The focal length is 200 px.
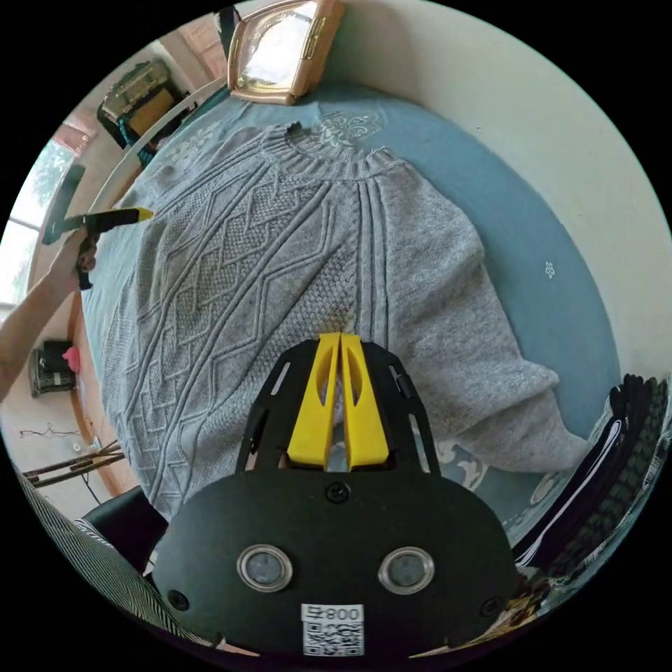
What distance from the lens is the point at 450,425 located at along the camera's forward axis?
0.746ft

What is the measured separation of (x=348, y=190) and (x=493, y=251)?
221mm

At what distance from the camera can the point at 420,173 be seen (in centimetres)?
22.5

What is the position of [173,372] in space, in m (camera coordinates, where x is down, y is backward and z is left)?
(0.049, -0.266, 0.282)

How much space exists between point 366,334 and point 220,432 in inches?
9.74

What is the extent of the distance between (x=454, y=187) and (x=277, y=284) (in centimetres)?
30.5

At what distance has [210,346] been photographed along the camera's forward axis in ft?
0.834

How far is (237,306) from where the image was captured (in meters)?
0.248

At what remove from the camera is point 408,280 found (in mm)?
203

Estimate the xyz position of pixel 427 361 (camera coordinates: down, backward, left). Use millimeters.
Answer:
(23, -228, -107)

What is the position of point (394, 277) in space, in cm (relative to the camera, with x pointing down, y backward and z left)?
(-7.1, -20.5, -6.0)

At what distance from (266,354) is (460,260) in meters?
0.262

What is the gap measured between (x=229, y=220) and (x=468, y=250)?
34.1cm

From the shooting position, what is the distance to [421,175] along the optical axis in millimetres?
225

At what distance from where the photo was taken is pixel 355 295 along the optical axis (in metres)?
0.222

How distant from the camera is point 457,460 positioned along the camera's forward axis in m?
0.230

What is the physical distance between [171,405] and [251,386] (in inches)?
7.57

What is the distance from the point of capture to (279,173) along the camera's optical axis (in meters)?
0.239
